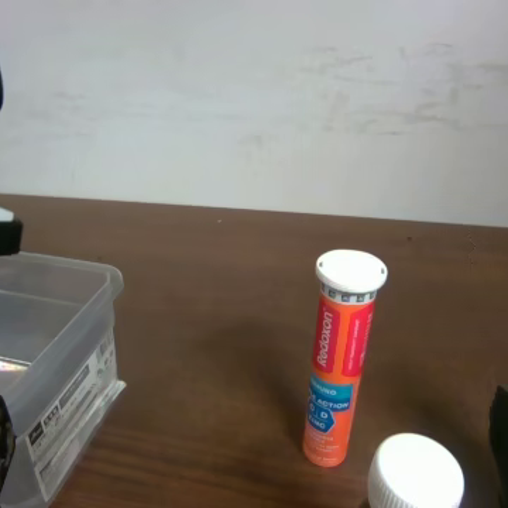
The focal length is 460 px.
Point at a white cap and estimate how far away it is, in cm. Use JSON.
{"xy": [416, 474], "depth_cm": 15.0}
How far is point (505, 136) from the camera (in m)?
0.52
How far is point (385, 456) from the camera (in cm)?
15.7
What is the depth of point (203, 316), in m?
0.41
